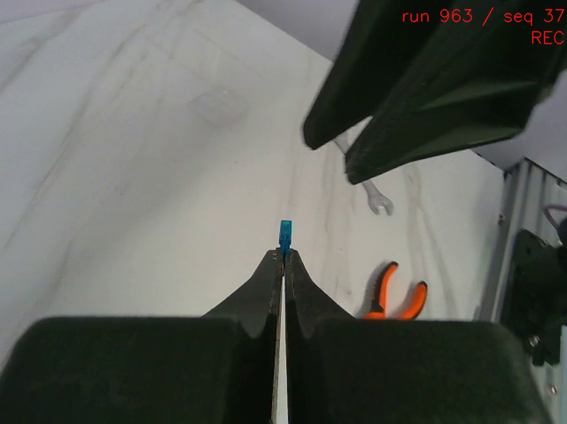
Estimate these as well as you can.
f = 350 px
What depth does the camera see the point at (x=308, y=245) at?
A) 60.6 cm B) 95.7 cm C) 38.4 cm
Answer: C) 38.4 cm
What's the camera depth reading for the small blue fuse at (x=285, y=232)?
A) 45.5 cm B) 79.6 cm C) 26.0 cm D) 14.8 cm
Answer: D) 14.8 cm
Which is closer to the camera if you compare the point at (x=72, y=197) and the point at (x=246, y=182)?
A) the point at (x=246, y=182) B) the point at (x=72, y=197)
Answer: B) the point at (x=72, y=197)
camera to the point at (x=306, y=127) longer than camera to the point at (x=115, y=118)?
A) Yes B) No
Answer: B) No
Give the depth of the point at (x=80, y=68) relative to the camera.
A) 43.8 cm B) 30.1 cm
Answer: A) 43.8 cm
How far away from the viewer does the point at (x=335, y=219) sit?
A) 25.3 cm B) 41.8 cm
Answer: B) 41.8 cm
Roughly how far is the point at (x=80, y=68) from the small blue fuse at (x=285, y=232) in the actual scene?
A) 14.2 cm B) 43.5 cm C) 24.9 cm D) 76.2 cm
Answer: B) 43.5 cm
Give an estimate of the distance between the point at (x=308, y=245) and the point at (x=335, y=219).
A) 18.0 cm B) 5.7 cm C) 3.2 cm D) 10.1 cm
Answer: B) 5.7 cm
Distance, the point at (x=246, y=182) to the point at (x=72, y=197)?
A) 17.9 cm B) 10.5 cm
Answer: A) 17.9 cm
